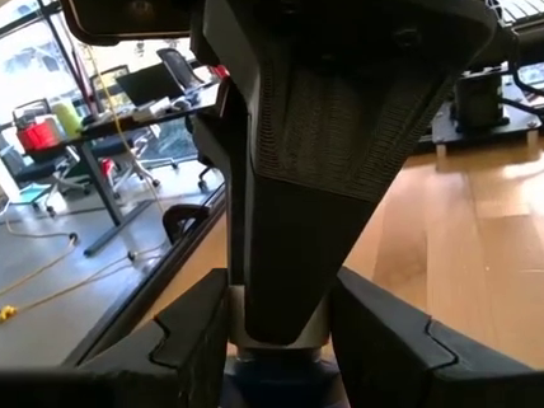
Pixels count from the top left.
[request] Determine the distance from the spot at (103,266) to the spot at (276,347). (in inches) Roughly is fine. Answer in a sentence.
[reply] The Euclidean distance from the spot at (103,266) to the spot at (276,347) measures 114 inches.
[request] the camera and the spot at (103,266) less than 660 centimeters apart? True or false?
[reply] true
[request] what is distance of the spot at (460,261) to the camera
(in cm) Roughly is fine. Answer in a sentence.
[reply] Seen from the camera, the spot at (460,261) lies at a depth of 39 centimeters.
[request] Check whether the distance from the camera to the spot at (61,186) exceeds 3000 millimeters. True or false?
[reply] true
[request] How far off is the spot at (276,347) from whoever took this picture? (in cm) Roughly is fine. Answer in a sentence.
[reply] The range from the camera to the spot at (276,347) is 10 centimeters.
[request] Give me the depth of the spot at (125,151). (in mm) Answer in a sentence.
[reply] Measured from the camera, the spot at (125,151) is 3656 millimeters away.
